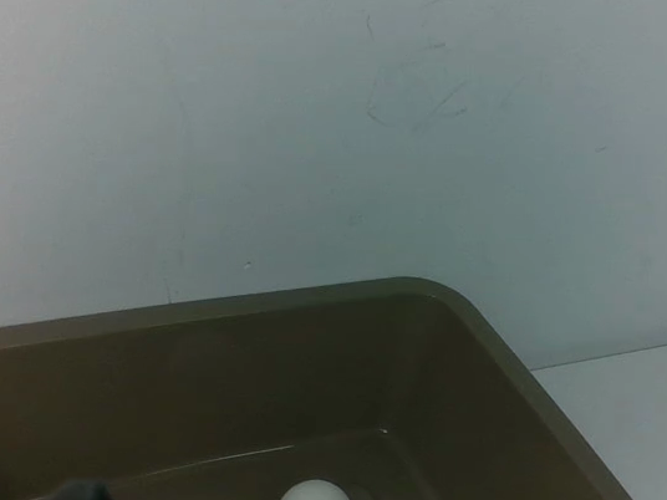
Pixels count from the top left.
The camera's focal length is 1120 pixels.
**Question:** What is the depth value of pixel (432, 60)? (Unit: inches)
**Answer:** roughly 21.5 inches

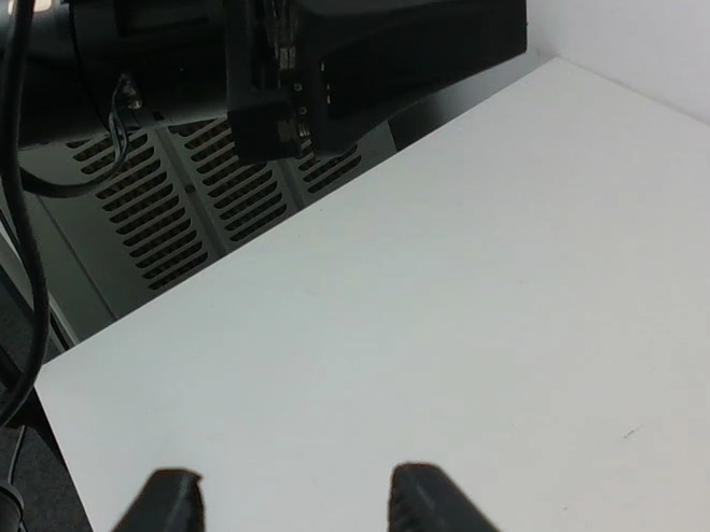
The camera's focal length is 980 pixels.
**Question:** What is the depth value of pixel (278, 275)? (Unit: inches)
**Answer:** roughly 34.8 inches

